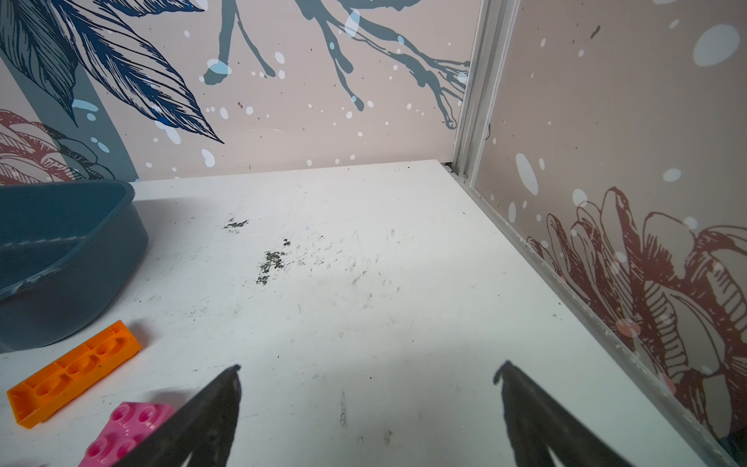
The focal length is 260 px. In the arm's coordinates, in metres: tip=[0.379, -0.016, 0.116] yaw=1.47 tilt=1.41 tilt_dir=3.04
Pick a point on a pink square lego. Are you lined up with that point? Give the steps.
Pink square lego: pixel (136, 419)
Where the gripper would land if lowered vertically: below the image
Error right in the image: about -0.138 m
Error up in the image: about 0.020 m
Image right, in the arm's axes = (cos(yaw), sin(yaw)) = (cos(1.47), sin(1.47)) = (0.101, 0.995)
Image up, in the arm's axes = (-sin(yaw), cos(yaw)) = (-0.995, 0.101)
Move = error right * image right + error up * image up = -0.138 * (0.101, 0.995) + 0.020 * (-0.995, 0.101) = (-0.034, -0.135) m
Target = tip + move = (0.379, -0.016) + (-0.034, -0.135) = (0.345, -0.151) m
Distance to move = sqrt((-0.034)^2 + (-0.135)^2) = 0.139 m
Lined up (within 0.02 m)? 0.139 >= 0.02, so no
